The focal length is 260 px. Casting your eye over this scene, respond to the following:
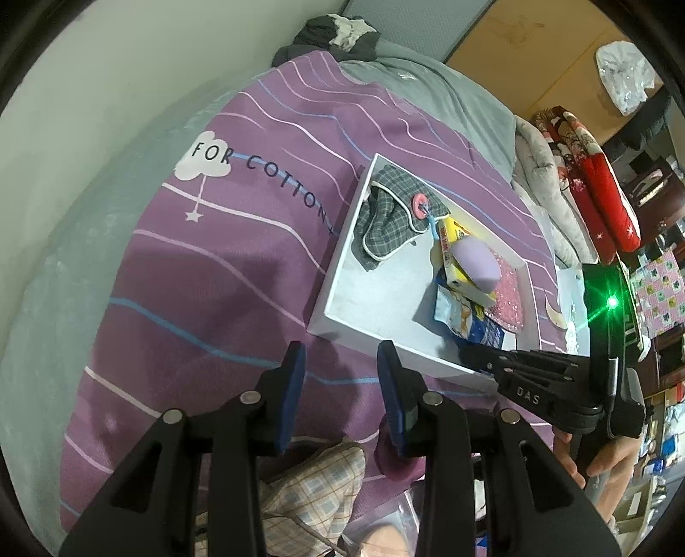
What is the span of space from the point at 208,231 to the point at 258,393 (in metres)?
0.10

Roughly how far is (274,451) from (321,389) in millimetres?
91

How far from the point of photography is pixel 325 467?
0.11 meters

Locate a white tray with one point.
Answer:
(338, 274)

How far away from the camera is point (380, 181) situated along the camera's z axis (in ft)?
0.74

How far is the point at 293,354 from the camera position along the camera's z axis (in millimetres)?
107

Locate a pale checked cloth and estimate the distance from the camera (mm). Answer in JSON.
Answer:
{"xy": [317, 484], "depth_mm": 103}

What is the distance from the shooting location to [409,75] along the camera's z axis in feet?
1.59

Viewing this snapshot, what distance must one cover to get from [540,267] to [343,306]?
0.35 meters

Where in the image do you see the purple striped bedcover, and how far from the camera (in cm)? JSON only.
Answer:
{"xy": [214, 279], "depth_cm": 13.1}

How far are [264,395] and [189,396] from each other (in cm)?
5.3

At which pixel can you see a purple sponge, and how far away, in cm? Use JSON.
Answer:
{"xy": [477, 262], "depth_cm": 24.3}

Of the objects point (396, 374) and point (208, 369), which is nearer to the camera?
point (396, 374)

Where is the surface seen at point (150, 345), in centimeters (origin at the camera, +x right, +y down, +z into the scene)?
(-8.7, 2.9, 9.7)

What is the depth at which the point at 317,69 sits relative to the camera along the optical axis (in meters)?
0.29

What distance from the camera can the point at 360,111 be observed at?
0.851 feet

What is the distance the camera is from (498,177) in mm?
402

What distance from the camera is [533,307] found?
0.880 ft

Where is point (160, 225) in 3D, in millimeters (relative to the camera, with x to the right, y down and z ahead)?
(-105, -34, 127)

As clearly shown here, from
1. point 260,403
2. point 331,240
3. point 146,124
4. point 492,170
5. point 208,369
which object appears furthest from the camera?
point 492,170

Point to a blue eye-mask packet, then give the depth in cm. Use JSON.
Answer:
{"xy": [483, 334], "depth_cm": 24.2}

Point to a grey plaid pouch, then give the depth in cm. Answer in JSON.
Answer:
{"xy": [385, 214], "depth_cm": 21.9}

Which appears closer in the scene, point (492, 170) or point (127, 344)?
point (127, 344)
